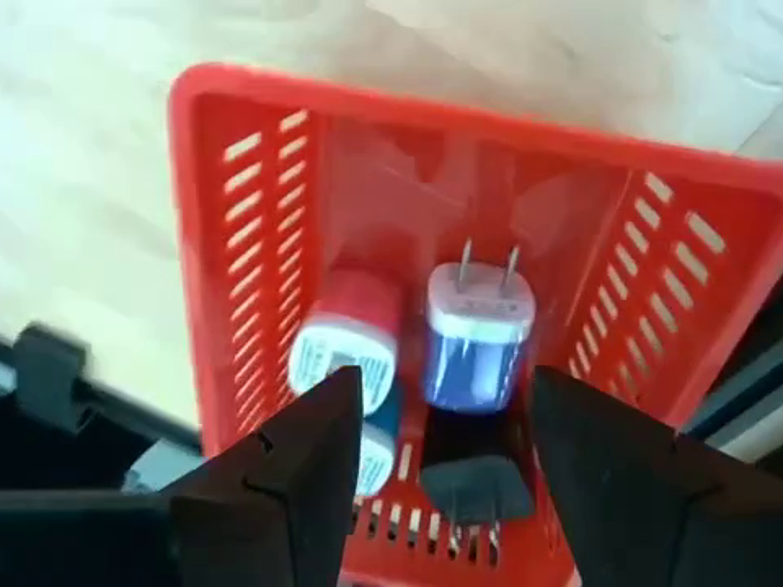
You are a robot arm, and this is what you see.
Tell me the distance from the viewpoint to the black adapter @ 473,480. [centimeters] 16.1 centimeters from the camera.
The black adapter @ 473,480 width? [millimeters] Close to 30 millimeters.
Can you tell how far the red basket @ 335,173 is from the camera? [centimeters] About 15.4 centimeters from the camera.
